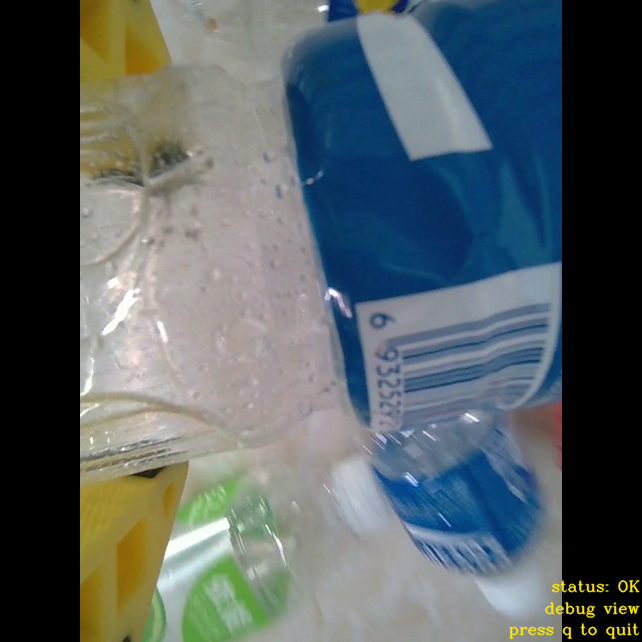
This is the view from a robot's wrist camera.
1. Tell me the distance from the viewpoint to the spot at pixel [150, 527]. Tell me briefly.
Roughly 7.0 cm from the viewpoint.
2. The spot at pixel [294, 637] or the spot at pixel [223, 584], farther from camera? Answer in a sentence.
The farther one is the spot at pixel [294, 637].
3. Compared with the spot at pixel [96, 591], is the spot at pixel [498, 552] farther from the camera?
yes
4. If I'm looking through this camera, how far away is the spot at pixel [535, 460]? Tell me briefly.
Approximately 21.2 cm.
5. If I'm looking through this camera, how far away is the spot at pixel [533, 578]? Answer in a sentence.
The depth is 22.1 cm.
